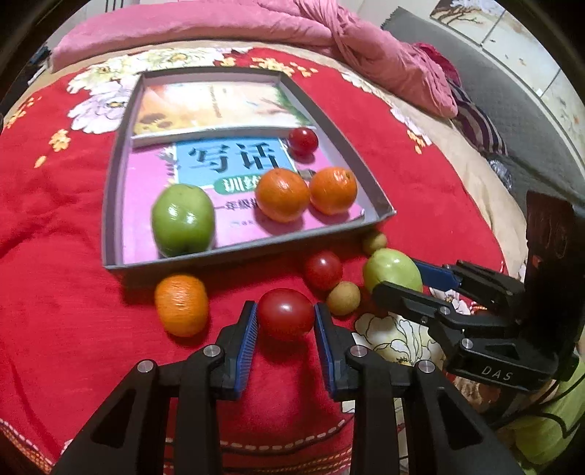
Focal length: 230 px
The depth of the small tomato located at column 303, row 140 is twenty-one centimetres.
The red tomato located at column 286, row 314 sits eleven centimetres from the camera.
The camera sees the shallow grey box located at column 109, row 204 at a depth of twelve centimetres.
The picture puts the point at column 189, row 80 at a depth of twenty-four centimetres.
The straight-line distance between the small tomato located at column 303, row 140 and the red tomato located at column 286, row 314 is eighteen centimetres.
The distance from the camera to the point at column 461, row 129 minus the distance to the point at column 285, row 272 comes out to fifty-seven centimetres.
